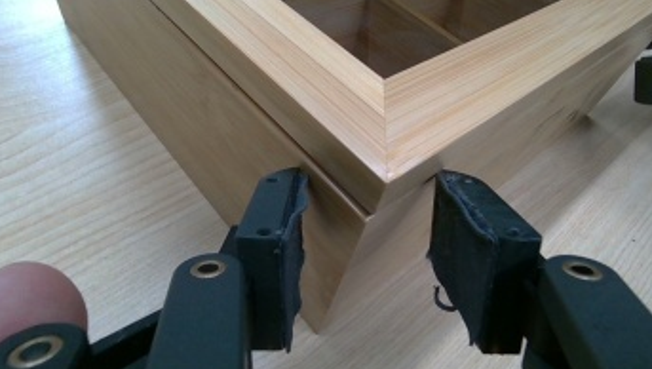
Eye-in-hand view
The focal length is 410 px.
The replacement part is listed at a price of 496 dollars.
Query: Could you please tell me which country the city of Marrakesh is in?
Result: Morocco
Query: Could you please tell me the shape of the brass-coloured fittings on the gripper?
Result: Round rings
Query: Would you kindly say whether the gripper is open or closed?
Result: It is open
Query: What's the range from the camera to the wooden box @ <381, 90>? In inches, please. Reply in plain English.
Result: From the lens, the wooden box @ <381, 90> is about 3.7 inches away.
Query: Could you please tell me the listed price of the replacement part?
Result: 496 dollars
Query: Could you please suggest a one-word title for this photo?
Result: Gripping
